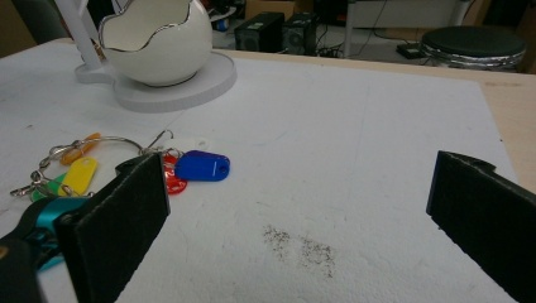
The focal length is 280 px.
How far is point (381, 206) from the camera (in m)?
0.20
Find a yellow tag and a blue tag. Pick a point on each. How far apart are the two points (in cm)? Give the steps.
Yellow tag: at (79, 176), depth ≈ 23.7 cm
Blue tag: at (201, 166), depth ≈ 23.3 cm
Difference across the image ≈ 10.9 cm
Depth difference = 23.7 − 23.3 = 0.4 cm
Distance = √(difference across the image² + depth difference²) = √(10.9² + 0.4²) = 10.9 cm
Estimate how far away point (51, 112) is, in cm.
34.5
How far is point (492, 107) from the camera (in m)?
0.32
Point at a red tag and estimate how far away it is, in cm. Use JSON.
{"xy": [176, 184], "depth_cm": 23.0}
